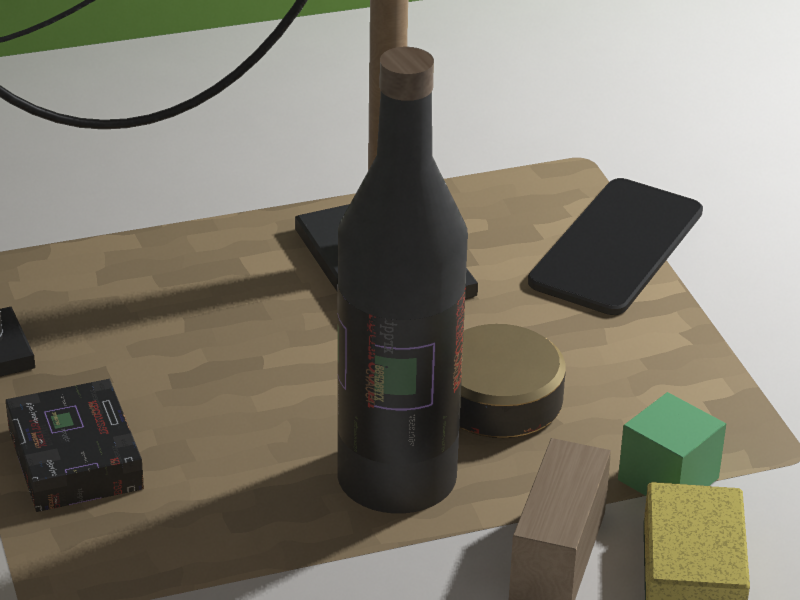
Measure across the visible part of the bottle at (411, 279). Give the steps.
Physical span ≈ 7.4 cm
Endpoints: (338, 279), (465, 280)
Span in the image = √((465 - 338)² + (280 - 279)²) = 127 px
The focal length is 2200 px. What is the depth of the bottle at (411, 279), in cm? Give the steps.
Depth = focal length · physical span / span in the image = 2200 · 7.4 / 127 = 128.2 cm
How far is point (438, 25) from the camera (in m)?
1.862
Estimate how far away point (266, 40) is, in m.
1.432
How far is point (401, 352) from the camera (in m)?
1.289
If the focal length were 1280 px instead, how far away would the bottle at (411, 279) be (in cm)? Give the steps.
Depth = focal length · physical span / span in the image = 1280 · 7.4 / 127 = 74.6 cm
